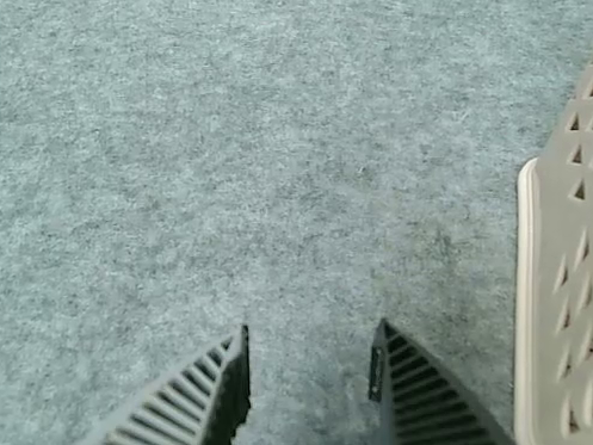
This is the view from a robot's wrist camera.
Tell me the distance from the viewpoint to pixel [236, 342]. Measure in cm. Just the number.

11.9

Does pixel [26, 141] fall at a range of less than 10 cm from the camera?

no

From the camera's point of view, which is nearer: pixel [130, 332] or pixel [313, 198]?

pixel [130, 332]

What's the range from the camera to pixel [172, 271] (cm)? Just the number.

19.1

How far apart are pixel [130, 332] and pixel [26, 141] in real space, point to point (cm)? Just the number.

9.2

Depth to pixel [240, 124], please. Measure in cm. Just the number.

22.5

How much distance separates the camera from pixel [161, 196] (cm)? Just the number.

20.6

